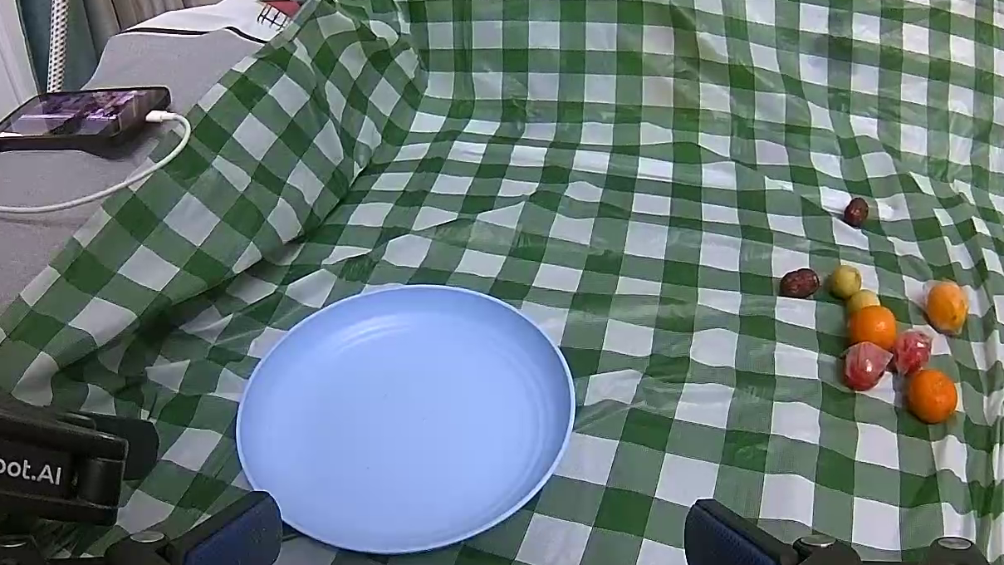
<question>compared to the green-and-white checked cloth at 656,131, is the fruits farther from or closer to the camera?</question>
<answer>closer</answer>
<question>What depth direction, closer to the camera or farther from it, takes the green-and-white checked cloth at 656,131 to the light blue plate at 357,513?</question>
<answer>closer</answer>
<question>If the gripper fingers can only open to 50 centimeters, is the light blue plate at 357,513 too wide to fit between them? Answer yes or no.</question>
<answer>no</answer>
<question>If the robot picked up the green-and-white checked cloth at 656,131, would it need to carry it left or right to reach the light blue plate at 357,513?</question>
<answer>left</answer>
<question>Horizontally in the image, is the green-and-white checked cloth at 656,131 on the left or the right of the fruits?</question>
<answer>left</answer>
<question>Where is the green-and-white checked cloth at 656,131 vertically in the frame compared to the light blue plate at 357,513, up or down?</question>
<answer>up</answer>
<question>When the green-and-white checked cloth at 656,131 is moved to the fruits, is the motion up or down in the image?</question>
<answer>down</answer>
